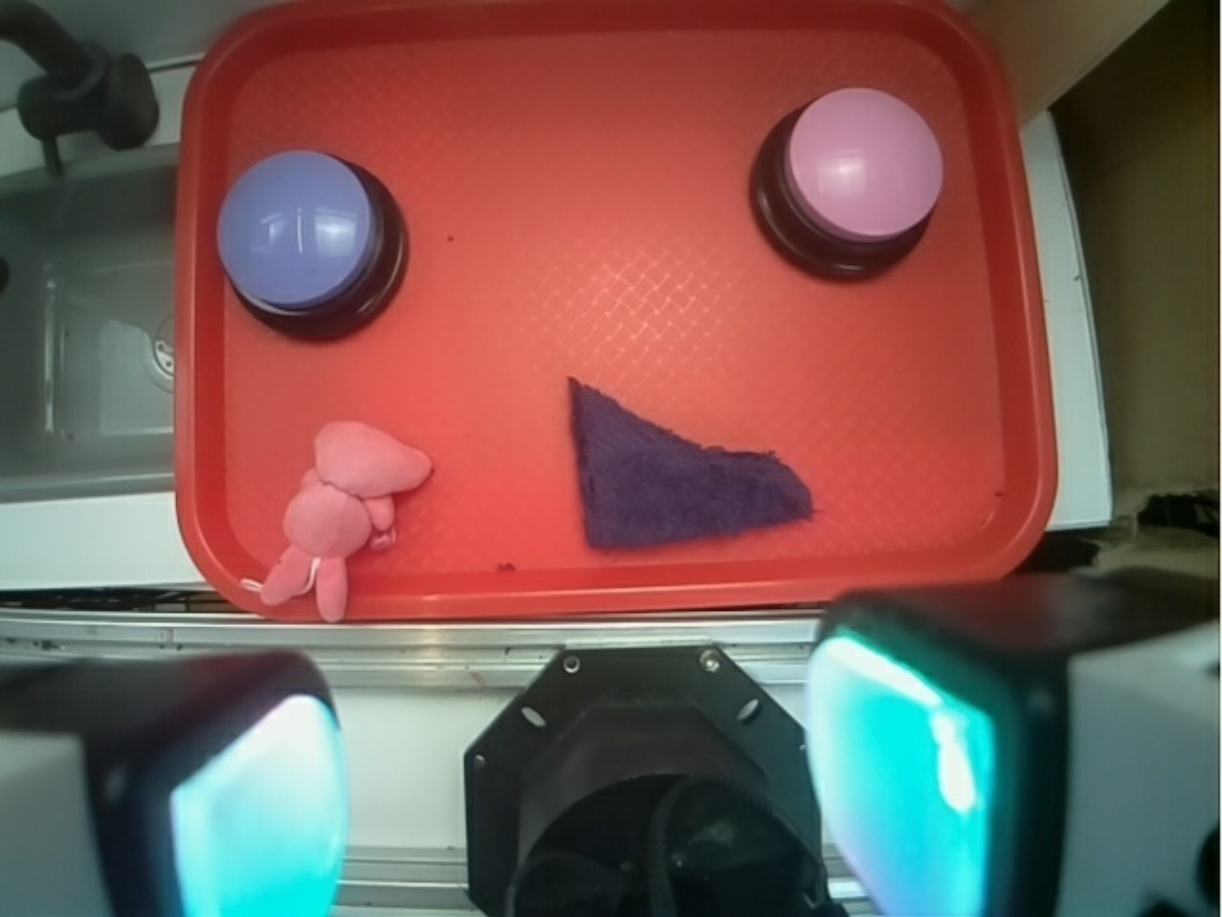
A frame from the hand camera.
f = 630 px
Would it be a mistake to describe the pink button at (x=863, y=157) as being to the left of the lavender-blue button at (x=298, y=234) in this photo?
Yes.

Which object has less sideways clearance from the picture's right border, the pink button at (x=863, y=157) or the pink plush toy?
The pink button.

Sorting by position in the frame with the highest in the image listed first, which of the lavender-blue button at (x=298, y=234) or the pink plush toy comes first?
The lavender-blue button.

